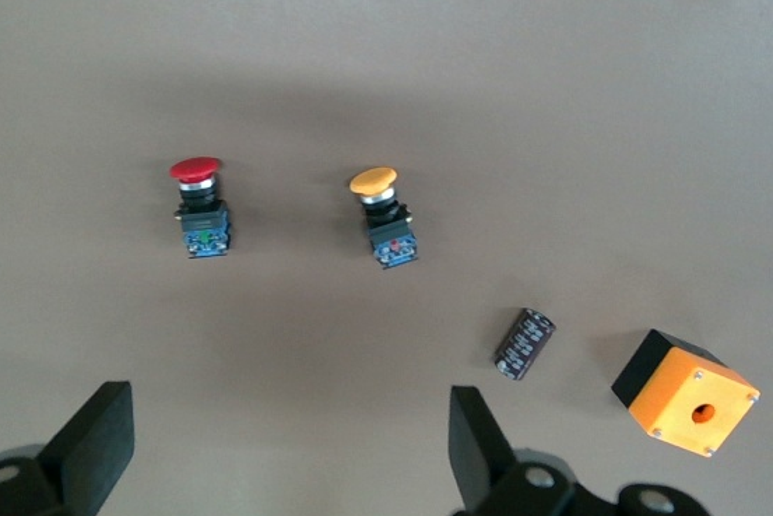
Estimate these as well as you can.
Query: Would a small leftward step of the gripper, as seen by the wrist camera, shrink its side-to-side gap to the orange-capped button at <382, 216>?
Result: no
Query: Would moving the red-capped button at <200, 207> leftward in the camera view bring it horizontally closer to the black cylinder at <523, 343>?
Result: no
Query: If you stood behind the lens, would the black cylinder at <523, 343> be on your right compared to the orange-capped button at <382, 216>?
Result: yes
